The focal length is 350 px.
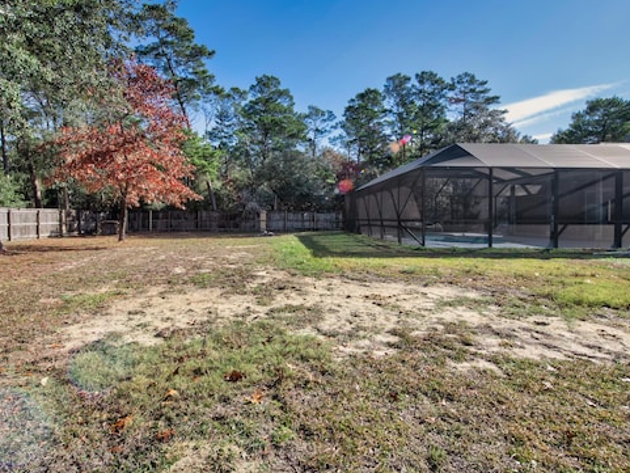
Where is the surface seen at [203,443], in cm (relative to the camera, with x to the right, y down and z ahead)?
(-54, 100, 168)

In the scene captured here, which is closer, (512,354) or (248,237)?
(512,354)

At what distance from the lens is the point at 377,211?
1543 centimetres

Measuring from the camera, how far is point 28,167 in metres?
18.2

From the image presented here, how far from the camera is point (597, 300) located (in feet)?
15.1

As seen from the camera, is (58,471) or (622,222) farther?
(622,222)

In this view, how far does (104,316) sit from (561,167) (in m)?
11.4

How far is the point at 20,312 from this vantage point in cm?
372

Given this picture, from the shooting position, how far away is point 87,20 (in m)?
7.91

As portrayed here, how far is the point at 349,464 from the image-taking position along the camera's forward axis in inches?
62.4

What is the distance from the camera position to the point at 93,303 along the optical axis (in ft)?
13.7

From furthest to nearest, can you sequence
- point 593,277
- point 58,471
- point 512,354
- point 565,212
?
point 565,212 > point 593,277 > point 512,354 > point 58,471

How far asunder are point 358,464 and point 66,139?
46.4ft

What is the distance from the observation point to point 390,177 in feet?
40.9

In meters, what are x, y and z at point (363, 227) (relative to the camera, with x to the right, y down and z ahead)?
(2.26, -0.46, 17.49)

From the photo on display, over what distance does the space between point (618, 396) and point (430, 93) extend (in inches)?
1238

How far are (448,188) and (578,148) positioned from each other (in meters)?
6.49

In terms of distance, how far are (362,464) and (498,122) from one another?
3328 centimetres

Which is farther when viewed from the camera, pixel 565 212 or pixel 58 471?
pixel 565 212

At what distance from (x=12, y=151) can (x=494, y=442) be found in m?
25.3

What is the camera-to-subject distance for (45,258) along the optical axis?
8.33 meters

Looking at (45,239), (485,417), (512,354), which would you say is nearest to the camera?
(485,417)

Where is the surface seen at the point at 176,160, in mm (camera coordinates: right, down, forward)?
(-5192, -2826, 12704)
